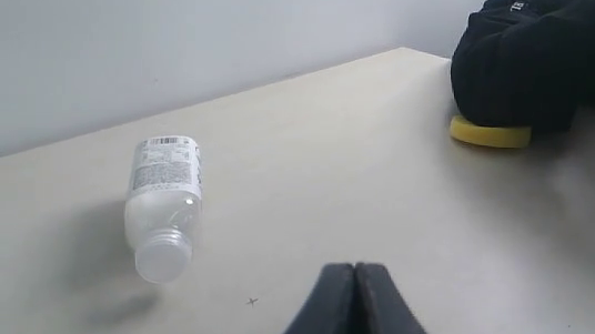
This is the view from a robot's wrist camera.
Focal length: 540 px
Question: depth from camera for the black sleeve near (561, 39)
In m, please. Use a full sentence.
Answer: From the lens, the black sleeve near (561, 39) is about 0.599m away.

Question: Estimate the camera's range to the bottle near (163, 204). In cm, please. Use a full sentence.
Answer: Measured from the camera, the bottle near (163, 204) is 44.5cm away.

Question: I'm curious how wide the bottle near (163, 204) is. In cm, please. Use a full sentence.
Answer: To fit around the bottle near (163, 204), the fingers should spread 6.0cm.

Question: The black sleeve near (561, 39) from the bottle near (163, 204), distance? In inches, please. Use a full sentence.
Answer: Measured in 3D, the distance from the black sleeve near (561, 39) to the bottle near (163, 204) is 17.4in.

